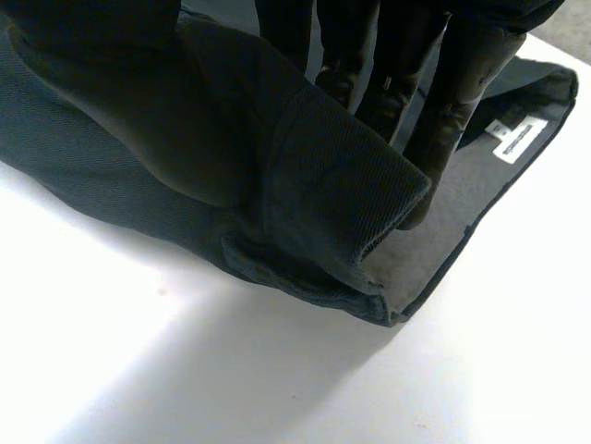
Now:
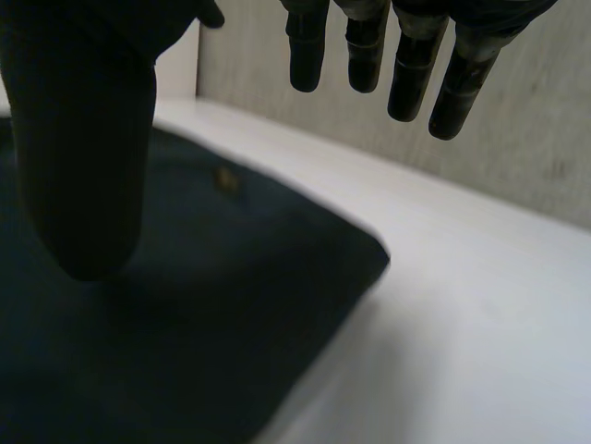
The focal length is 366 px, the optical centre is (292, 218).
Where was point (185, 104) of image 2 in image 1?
out of view
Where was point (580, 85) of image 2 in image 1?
out of view
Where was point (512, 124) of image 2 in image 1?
out of view
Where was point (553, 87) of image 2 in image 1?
out of view
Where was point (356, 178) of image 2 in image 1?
out of view
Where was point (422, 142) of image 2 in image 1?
out of view
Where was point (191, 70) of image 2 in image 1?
out of view
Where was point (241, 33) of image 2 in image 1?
out of view
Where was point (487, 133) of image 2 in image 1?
out of view
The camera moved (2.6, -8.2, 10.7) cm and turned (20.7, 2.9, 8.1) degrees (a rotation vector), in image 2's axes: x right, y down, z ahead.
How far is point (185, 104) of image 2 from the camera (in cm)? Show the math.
Match in image 1: out of view, so can't triangulate
Depth by eye ≈ 83.2 cm
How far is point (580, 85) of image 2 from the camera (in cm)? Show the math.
Match in image 1: out of view, so can't triangulate
Depth by eye ≈ 48.7 cm
